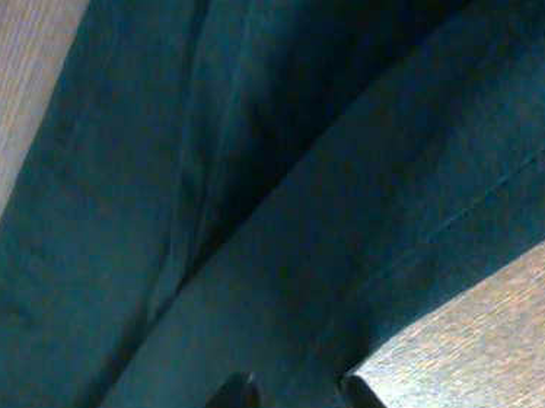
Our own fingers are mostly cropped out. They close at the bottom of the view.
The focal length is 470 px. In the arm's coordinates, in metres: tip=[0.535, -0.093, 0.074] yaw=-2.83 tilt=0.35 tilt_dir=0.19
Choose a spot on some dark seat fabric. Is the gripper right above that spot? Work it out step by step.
Dark seat fabric: at (332, 128)
Where the gripper would land: (367, 253)
Error right in the image ~ -0.016 m
Error up in the image ~ 0.039 m
Image right, in the arm's axes = (cos(yaw), sin(yaw)) = (cos(-2.83), sin(-2.83)) = (-0.952, -0.307)
Image up, in the arm's axes = (-sin(yaw), cos(yaw)) = (0.307, -0.952)
Move = error right * image right + error up * image up = -0.016 * (-0.952, -0.307) + 0.039 * (0.307, -0.952) = (0.027, -0.032) m
Target = tip + move = (0.535, -0.093) + (0.027, -0.032) = (0.562, -0.125) m
Length of the move = sqrt(0.027**2 + (-0.032)**2) = 0.042 m
Lined up (within 0.02 m)? 0.042 >= 0.02, so no
